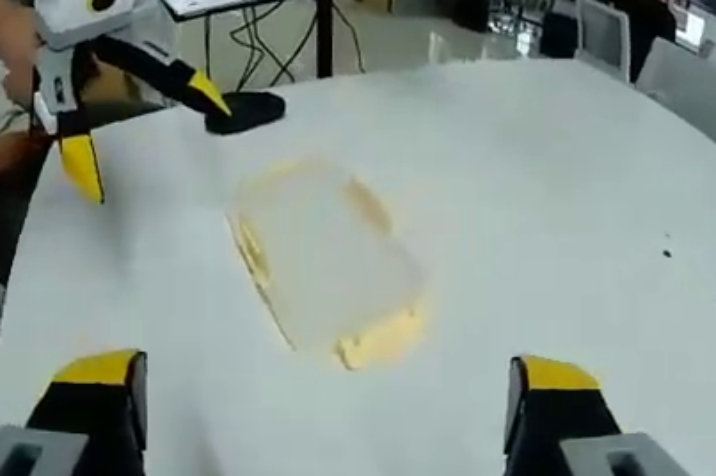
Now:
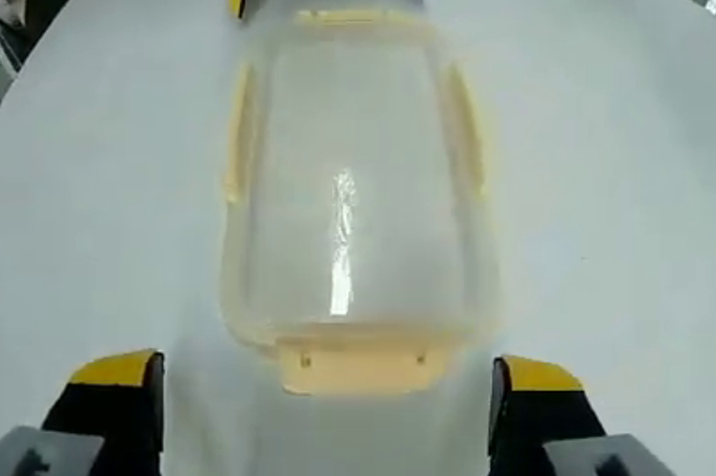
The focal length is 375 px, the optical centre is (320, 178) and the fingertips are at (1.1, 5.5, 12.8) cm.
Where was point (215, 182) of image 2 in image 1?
[245, 286]
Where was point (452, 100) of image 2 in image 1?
[357, 197]
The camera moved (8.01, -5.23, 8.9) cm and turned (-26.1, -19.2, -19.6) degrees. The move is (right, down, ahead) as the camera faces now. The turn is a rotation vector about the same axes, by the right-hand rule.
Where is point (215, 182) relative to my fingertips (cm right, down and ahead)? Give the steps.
Match in image 1: (245, 286)
Lens distortion: small
With the camera's turn undone = (245, 286) rotated by (26.1, 19.2, 19.6) degrees = (370, 104)
Parallax in x = 370 - 215 = 155 px
Pixels from centre = 370 - 320 = 50 px
Depth = (focal length · move right - pixels from centre · move ahead) / parallax = (375 · 8.01 - 50 · 8.9) / 155 = (3003.75 - 445) / 155 = 2558.75 / 155 = 16.5 cm
Right of the camera = (x - centre x) · depth / focal length = (215 - 320) · 16.5 / 375 = -4.6 cm
Down from the camera = (y - centre y) · depth / focal length = (182 - 178) · 16.5 / 375 = 0.2 cm
Offset = (right, down, depth) - fingertips = (-4.6, 0.2, 16.5) - (1.1, 5.5, 12.8) = (-5.7, -5.3, 3.7) cm
Would the fingertips close on that exact spot? no
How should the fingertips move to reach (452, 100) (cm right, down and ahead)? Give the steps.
Match in image 1: (357, 197)
Lens distortion: too large to triangulate
Depth by eye ≈ 19.1 cm
Right of the camera ≈ 7.1 cm
Down from the camera ≈ -4.2 cm
Offset = (right, down, depth) - fingertips = (7.1, -4.2, 19.1) - (1.1, 5.5, 12.8) = (6.0, -9.7, 6.3) cm
Would the fingertips close on that exact spot? no
